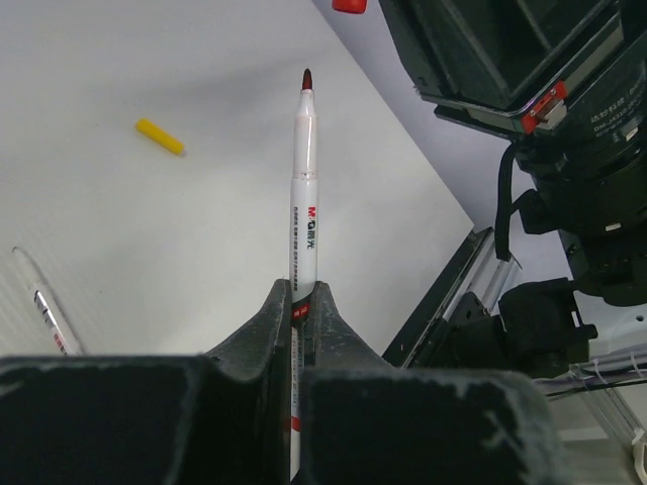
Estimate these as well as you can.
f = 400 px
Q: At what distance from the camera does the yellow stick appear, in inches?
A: approximately 13 inches
